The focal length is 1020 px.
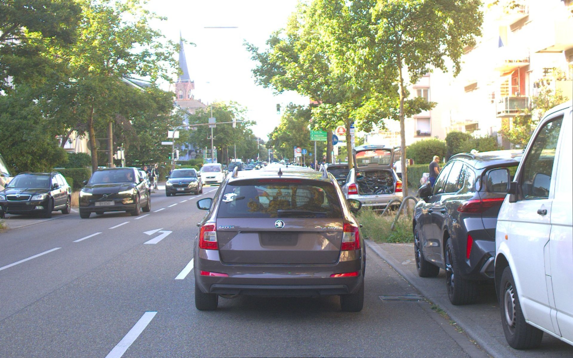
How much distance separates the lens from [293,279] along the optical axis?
932 centimetres

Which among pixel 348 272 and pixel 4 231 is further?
pixel 4 231

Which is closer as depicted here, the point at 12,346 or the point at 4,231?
the point at 12,346

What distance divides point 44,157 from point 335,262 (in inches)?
1627

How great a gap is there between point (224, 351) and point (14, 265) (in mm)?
8305

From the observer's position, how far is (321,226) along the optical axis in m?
9.43

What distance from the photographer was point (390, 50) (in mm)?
21952

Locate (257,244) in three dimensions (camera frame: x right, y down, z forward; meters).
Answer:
(-0.24, 0.63, 9.34)

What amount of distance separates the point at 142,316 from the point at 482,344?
348 centimetres

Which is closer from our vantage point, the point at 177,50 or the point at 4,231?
the point at 4,231

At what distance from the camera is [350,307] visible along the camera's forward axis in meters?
10.2

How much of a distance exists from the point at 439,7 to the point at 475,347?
12394 millimetres

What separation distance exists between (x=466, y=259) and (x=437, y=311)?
0.79m

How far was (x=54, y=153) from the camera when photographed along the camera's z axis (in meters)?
49.3

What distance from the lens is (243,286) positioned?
9.39 meters

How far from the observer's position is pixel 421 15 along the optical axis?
21.5 m

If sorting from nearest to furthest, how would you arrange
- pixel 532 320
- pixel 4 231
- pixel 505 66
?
pixel 532 320 < pixel 4 231 < pixel 505 66

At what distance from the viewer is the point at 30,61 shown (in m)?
29.0

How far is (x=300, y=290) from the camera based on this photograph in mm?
9378

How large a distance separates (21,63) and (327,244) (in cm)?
2083

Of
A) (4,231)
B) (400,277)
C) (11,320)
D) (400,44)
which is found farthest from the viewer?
(4,231)

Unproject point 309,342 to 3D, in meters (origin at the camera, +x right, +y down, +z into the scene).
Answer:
(0.22, 1.46, 9.00)

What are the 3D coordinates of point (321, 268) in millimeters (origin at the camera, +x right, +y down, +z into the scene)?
(345, 858, 9430)
